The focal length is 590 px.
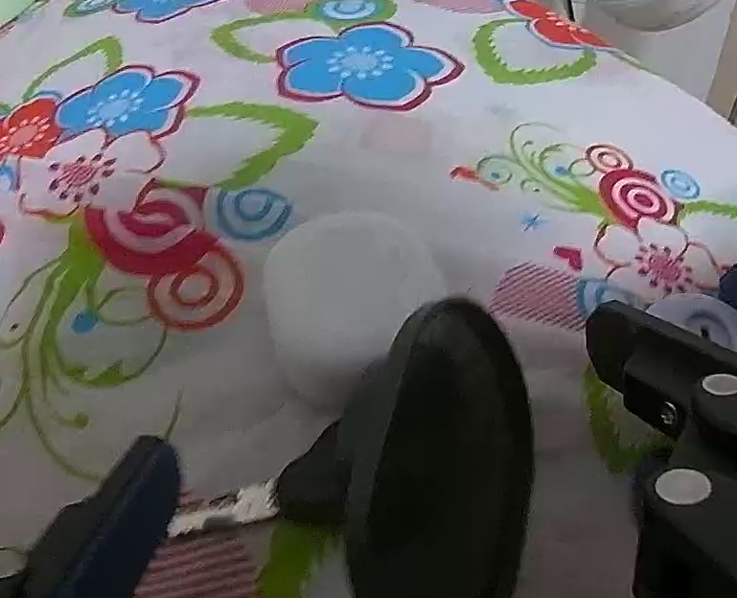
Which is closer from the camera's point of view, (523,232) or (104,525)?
(104,525)

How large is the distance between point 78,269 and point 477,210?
0.132 metres

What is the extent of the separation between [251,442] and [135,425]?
3.2 centimetres

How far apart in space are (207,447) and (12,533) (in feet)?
0.193

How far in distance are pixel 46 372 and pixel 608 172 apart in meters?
0.195

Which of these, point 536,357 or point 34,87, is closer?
point 536,357

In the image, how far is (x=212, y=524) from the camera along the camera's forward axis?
125mm

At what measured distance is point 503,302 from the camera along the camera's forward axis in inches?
6.29

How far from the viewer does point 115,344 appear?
158 millimetres

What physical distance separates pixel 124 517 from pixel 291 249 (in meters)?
0.085

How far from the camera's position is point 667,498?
0.059 m

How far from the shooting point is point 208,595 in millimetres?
114

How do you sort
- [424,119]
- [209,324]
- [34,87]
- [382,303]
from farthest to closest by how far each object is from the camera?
[34,87], [424,119], [209,324], [382,303]

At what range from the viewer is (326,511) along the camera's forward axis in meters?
0.120

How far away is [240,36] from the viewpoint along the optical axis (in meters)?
0.276

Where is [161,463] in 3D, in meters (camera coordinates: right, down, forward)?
(-0.036, 0.029, 0.095)

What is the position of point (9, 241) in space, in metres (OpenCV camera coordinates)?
(-0.133, -0.020, 0.189)

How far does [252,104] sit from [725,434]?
8.39 inches

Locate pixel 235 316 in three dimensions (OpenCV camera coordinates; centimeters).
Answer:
(-3.7, 0.5, 16.2)

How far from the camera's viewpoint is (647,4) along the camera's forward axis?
0.536 metres

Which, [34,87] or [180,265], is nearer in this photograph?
[180,265]

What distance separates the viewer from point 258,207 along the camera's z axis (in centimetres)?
18.9

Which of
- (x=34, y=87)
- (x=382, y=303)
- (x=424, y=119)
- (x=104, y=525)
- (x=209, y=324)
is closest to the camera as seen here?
(x=104, y=525)
